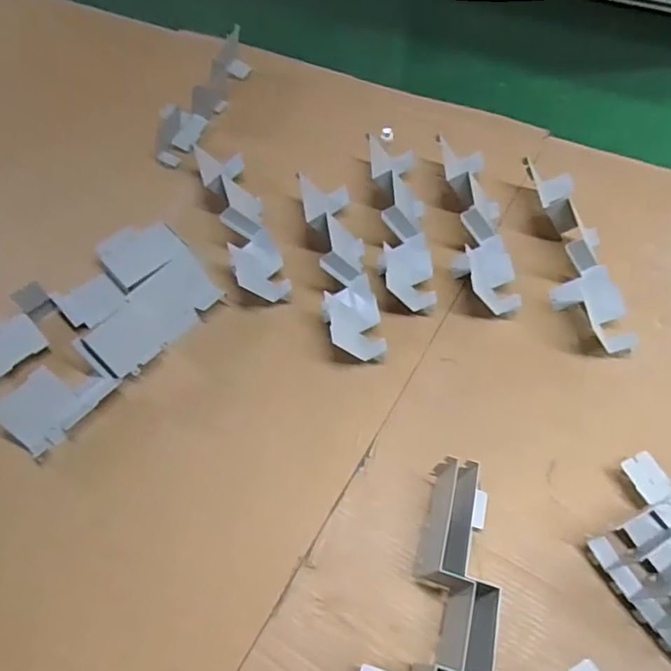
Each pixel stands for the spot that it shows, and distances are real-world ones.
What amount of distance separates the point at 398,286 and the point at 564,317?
235 millimetres

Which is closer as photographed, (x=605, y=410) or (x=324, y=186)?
(x=605, y=410)

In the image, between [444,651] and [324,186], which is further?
[324,186]

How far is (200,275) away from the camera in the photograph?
792 millimetres

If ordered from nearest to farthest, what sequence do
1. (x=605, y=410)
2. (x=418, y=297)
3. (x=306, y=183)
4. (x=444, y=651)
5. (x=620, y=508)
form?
(x=444, y=651), (x=620, y=508), (x=605, y=410), (x=418, y=297), (x=306, y=183)

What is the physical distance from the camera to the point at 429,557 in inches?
21.82

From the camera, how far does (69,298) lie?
78.9 cm

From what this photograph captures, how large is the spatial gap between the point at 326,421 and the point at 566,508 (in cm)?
29.7

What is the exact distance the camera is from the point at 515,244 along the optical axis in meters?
0.840

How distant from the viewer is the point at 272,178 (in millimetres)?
922

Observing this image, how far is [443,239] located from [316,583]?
50.5 centimetres

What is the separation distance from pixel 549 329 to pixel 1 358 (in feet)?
2.450

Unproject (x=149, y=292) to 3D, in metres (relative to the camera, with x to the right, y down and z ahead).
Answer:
(-0.251, -0.058, 0.713)

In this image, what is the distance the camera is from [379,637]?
550mm

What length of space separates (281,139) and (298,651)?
2.693 ft

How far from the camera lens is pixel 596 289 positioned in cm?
71.4

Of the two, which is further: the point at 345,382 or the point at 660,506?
the point at 345,382

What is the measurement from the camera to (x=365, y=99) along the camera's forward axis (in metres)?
1.021

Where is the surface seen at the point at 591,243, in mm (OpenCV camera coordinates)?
(360, -130, 744)

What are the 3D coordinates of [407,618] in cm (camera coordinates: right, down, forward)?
(7.6, 29.6, 55.4)

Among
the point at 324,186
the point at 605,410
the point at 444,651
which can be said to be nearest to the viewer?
the point at 444,651

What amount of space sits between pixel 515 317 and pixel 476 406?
15.0cm

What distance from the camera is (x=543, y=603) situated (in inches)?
21.99
